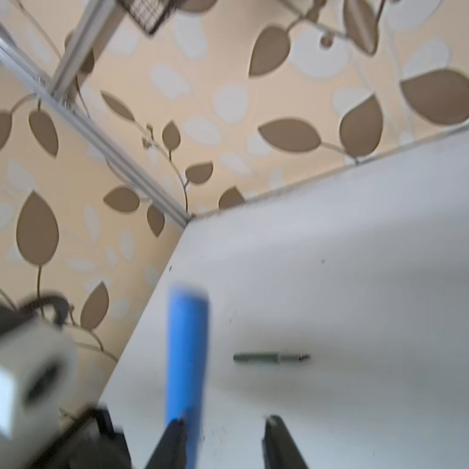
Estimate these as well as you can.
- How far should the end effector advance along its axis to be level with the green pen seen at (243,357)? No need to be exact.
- Estimated 27 cm.
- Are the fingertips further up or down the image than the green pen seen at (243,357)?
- In the image, the fingertips appear further down.
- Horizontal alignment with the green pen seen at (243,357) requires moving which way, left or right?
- From what I can see, right.
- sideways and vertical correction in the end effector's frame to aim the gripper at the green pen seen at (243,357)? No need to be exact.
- Move the gripper 3 cm right and 22 cm down.
